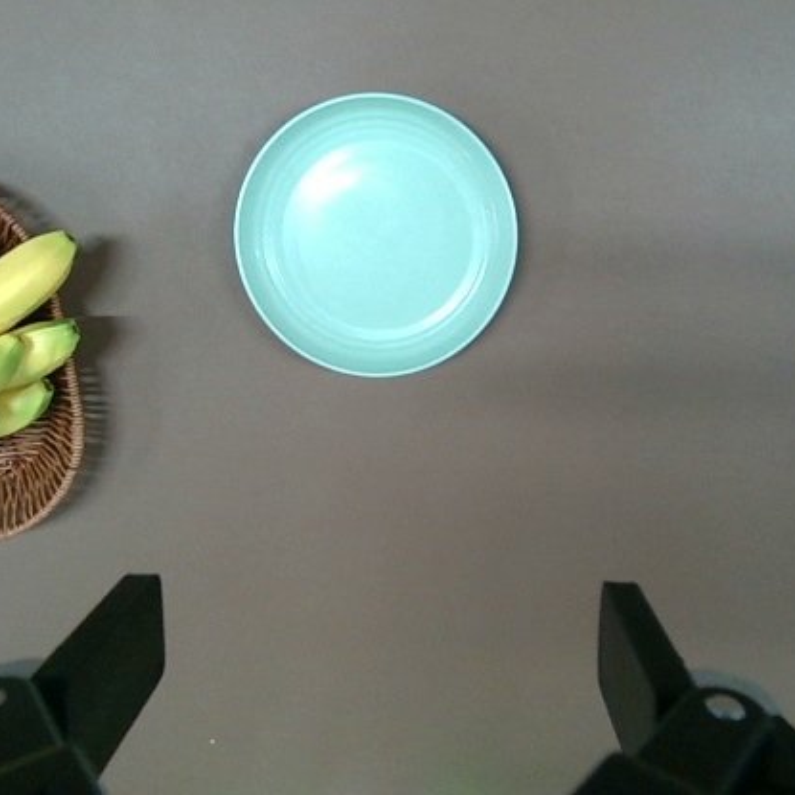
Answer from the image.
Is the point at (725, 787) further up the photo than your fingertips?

No.

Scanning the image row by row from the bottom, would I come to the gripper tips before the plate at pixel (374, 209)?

Yes.

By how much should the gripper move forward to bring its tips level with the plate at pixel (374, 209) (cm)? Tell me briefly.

Approximately 38.4 centimetres.

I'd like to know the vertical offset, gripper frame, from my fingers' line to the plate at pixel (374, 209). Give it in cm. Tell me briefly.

Move 12.5 centimetres up.

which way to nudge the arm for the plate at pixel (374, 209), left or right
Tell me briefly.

The answer is left.

